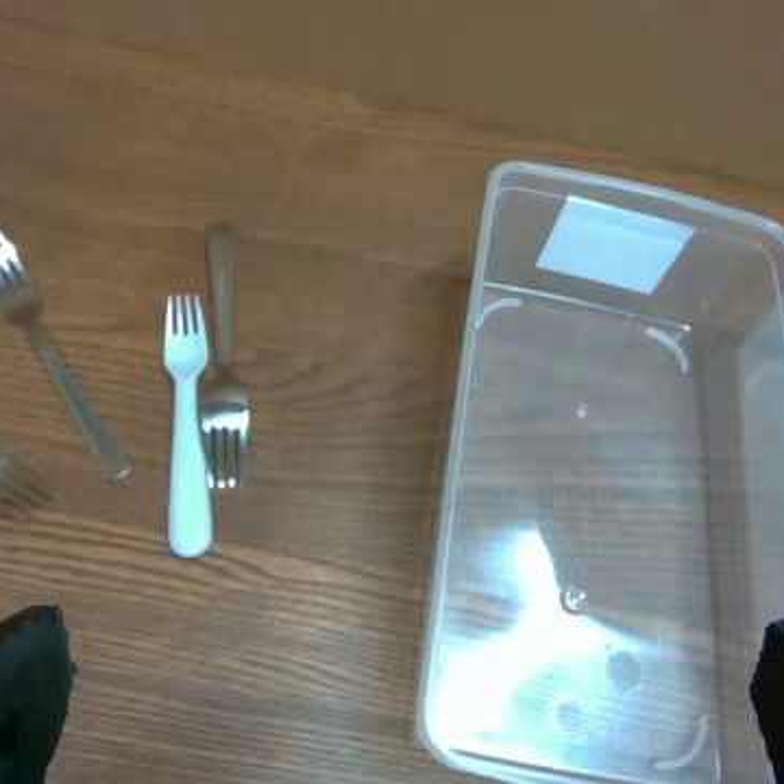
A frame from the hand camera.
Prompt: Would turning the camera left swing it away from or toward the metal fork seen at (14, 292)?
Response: toward

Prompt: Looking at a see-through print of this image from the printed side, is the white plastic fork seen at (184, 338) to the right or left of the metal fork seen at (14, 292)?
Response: right

